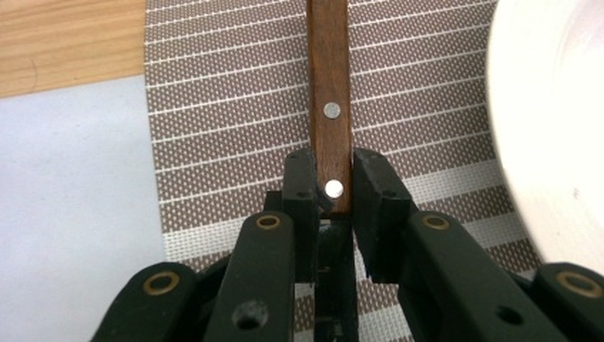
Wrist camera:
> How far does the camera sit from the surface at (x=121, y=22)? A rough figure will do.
17 cm
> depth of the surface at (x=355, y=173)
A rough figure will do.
10 cm
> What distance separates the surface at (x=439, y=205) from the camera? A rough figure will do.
13 cm
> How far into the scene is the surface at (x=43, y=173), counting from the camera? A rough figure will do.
13 cm
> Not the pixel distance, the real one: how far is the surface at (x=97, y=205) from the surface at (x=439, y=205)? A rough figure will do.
14 cm
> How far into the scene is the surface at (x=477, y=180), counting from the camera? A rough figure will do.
13 cm
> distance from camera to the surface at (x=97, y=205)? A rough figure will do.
12 cm
